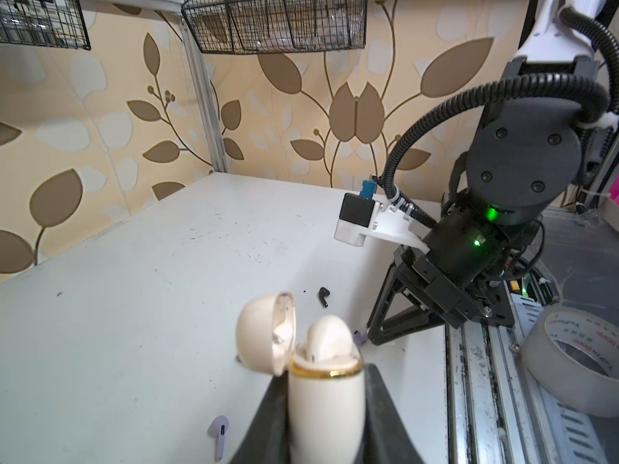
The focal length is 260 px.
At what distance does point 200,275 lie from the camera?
45.9 centimetres

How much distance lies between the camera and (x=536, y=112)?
14.5cm

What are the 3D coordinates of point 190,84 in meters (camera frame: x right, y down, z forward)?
(-0.345, -0.404, 0.785)

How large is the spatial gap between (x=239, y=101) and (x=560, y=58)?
77.5 centimetres

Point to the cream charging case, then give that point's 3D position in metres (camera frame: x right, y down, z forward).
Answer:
(326, 410), at (0.004, 0.041, 0.064)

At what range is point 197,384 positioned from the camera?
30.6cm

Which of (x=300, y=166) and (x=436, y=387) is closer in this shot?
(x=436, y=387)

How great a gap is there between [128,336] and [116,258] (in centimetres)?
21.0

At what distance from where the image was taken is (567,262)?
0.422 metres

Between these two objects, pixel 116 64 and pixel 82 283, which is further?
pixel 116 64

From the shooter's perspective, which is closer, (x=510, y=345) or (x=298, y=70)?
(x=510, y=345)

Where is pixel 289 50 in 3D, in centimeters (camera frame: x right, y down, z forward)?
(-4.1, -35.7, 55.0)

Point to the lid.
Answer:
(264, 333)

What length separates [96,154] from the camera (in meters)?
0.600

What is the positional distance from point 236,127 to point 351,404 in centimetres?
89.6

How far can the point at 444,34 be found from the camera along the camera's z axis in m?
0.526

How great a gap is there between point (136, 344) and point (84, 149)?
17.61 inches

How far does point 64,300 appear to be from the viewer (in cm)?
43.4

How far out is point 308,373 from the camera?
0.067m
